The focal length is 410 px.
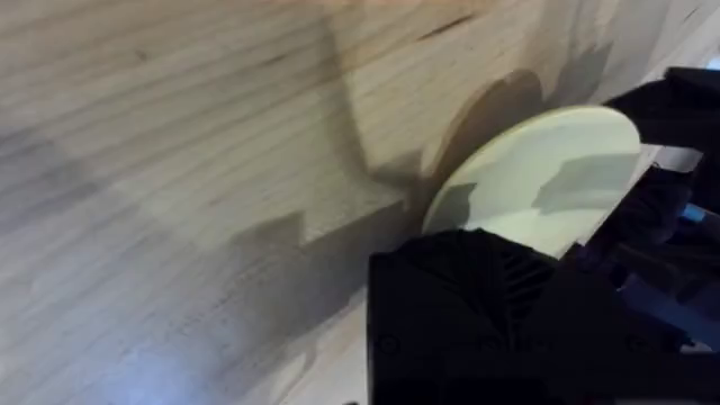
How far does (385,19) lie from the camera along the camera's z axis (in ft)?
0.376

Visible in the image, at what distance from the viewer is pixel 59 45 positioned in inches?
2.62

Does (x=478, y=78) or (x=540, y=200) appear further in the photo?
(x=540, y=200)

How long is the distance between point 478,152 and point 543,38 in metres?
0.066

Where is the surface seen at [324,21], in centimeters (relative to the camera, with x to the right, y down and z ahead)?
(-0.8, -4.5, 10.1)

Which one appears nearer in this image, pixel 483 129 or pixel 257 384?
pixel 257 384

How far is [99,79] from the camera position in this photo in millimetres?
73

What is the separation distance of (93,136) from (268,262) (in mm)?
64

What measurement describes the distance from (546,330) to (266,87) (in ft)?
0.368

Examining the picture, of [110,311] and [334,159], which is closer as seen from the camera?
[110,311]

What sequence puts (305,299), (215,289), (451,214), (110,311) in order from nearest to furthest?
(110,311) < (215,289) < (305,299) < (451,214)

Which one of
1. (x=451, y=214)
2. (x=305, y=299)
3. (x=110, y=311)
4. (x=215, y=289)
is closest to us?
(x=110, y=311)

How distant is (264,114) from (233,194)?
2.2 centimetres

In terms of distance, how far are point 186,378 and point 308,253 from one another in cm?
5.4

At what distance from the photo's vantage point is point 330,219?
0.462 feet

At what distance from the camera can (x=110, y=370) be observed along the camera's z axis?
0.105 m

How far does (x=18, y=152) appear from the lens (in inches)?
2.74

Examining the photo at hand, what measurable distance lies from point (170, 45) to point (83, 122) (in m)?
0.021

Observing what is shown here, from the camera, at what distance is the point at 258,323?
140 millimetres

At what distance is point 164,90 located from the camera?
82 mm

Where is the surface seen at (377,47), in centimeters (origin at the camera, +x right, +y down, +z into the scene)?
(0.6, -4.6, 11.8)

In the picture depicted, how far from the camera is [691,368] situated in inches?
4.13

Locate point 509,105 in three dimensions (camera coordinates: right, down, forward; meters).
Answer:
(0.074, -0.049, 0.199)
